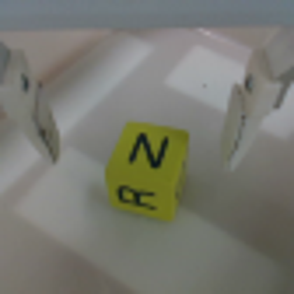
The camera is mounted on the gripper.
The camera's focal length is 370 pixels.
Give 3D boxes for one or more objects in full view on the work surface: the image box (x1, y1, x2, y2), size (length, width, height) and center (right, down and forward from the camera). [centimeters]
- yellow letter cube: [105, 122, 189, 220]; [3.7, 3.6, 3.6]; [0.2, 1.4, 19.4] cm

